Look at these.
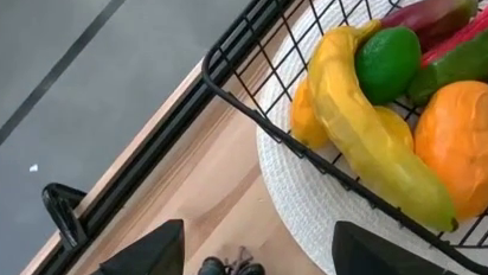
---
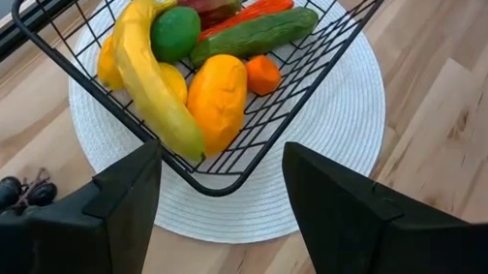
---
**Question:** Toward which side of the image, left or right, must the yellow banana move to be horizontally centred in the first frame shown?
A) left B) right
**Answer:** A

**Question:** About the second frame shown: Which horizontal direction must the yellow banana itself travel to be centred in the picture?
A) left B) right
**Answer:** B

